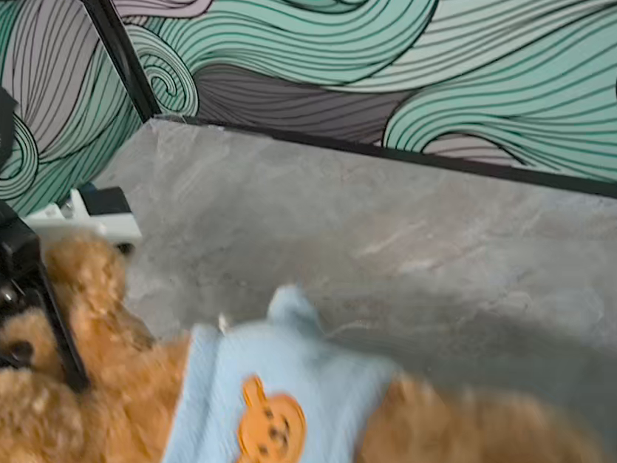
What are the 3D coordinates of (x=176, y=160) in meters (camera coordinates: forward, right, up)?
(0.731, -0.199, 0.098)

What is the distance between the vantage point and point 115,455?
0.217m

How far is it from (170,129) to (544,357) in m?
0.608

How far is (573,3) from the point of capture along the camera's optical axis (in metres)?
0.470

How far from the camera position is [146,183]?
0.707m

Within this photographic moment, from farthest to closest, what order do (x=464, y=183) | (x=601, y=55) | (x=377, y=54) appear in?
(x=377, y=54), (x=464, y=183), (x=601, y=55)

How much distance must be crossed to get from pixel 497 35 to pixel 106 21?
1.898ft

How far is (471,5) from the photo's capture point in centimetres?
51.0

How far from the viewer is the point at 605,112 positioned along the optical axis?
19.93 inches

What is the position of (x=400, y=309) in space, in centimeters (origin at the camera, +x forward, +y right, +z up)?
(46.1, 7.7, -6.7)

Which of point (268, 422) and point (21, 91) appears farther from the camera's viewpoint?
point (21, 91)

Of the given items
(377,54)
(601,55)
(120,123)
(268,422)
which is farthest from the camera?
(120,123)

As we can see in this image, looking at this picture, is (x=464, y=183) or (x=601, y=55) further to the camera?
(x=464, y=183)

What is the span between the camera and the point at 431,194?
55.4 cm

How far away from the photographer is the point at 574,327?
41.6cm

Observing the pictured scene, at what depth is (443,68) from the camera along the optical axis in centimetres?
56.3

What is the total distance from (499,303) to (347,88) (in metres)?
0.312

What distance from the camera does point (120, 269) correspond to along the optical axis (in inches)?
11.00

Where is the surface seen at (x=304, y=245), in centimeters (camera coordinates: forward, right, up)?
(54.4, -0.8, -1.5)

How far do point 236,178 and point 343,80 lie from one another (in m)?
0.171

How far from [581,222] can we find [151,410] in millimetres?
412

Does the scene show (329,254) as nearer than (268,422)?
No

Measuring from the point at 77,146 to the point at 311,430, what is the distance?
2.470ft
